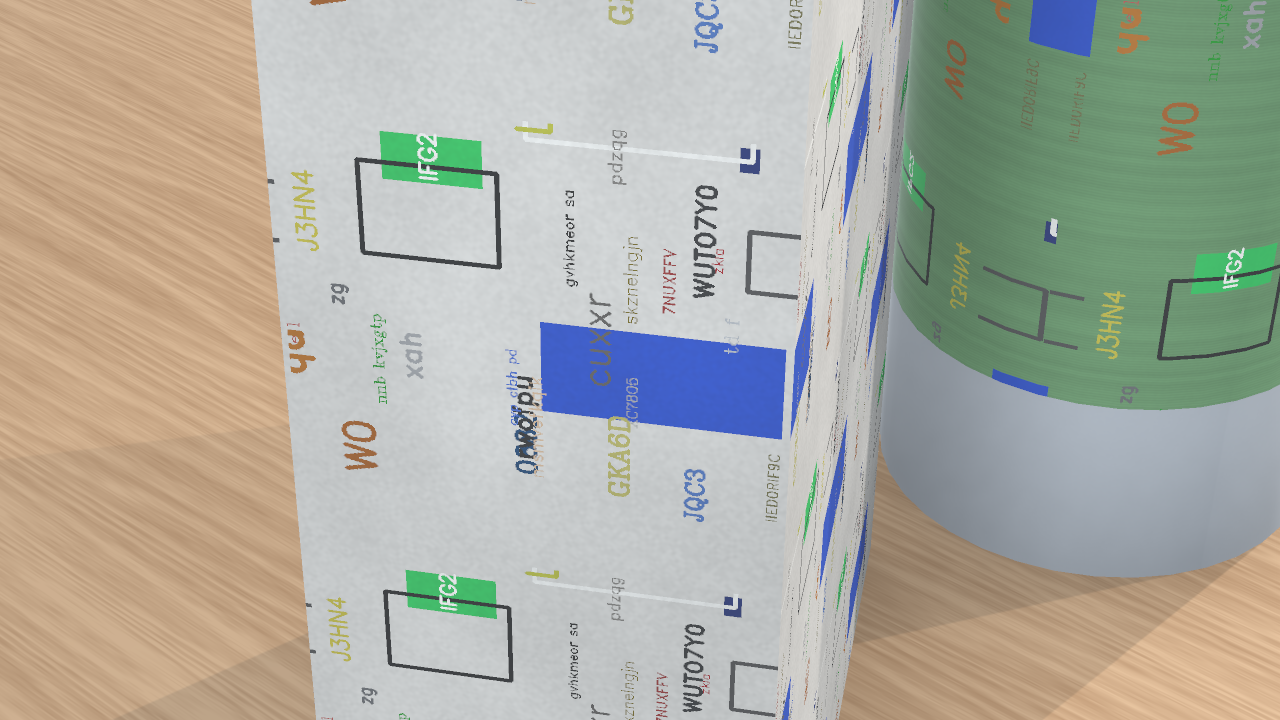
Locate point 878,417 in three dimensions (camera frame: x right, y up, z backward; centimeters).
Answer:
(4.5, -1.1, -44.2)

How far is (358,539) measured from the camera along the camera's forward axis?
28.8cm

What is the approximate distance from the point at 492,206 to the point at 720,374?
3.2 cm

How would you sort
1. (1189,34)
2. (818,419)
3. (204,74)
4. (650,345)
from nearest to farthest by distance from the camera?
(650,345), (818,419), (1189,34), (204,74)

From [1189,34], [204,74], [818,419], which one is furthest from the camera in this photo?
[204,74]

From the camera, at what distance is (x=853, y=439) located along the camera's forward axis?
377mm

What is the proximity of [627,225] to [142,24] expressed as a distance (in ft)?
1.446

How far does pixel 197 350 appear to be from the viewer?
1.727ft

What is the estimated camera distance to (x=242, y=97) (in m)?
0.629

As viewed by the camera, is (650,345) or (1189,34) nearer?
(650,345)

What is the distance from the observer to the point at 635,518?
0.277m

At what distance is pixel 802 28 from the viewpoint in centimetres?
23.9

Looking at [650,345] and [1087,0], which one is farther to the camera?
[1087,0]

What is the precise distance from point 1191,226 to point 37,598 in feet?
0.747

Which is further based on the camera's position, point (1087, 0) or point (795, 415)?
point (1087, 0)

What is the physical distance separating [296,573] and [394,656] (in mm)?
168

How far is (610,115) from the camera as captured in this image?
24.9cm

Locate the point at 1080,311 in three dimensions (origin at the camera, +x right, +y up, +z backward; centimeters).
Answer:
(8.1, 0.9, -43.1)

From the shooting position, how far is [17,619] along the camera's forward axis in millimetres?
448

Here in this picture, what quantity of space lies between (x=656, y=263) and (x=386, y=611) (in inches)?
2.53

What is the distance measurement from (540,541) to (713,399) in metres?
0.031

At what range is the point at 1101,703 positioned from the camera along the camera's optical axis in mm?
431

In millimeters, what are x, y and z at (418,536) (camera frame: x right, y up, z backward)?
(-27, -21, -285)
